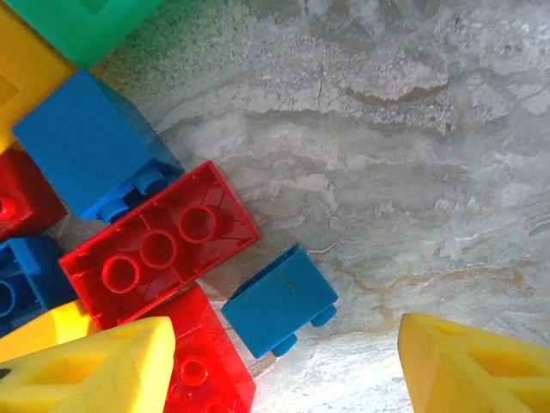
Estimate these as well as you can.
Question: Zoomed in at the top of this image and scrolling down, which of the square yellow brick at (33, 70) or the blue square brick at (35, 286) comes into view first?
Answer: The square yellow brick.

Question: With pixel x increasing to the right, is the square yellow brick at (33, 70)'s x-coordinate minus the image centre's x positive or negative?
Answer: Negative.

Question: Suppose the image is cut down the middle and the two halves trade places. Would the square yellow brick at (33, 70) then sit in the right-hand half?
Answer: Yes.

